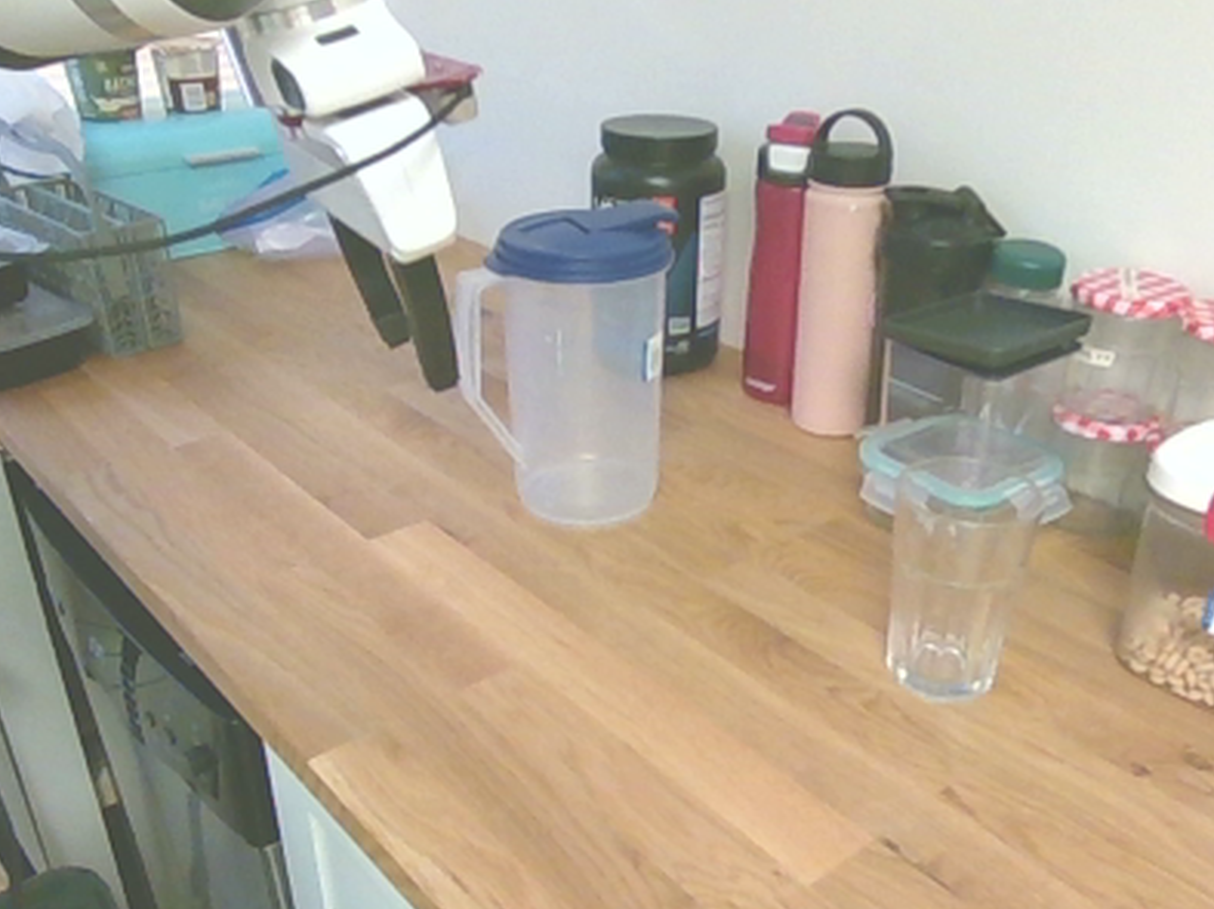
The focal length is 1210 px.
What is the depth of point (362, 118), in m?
0.60
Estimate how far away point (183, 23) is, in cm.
53.6
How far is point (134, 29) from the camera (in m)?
0.54
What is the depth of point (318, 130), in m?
0.61
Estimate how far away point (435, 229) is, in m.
0.63
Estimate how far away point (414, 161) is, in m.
0.61
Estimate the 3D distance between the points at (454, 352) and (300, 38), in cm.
18.9
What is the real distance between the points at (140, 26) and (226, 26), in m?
0.04
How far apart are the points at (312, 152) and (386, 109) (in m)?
0.11
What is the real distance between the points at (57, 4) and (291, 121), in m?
0.14
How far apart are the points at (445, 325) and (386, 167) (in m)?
0.12
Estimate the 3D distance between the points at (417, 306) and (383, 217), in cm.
8.0
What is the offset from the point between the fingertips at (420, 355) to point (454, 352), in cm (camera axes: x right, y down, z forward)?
2.9, 0.5, -4.4
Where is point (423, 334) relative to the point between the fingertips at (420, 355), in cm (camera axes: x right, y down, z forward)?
1.4, -0.3, -6.3
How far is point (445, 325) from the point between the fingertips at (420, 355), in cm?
6.4
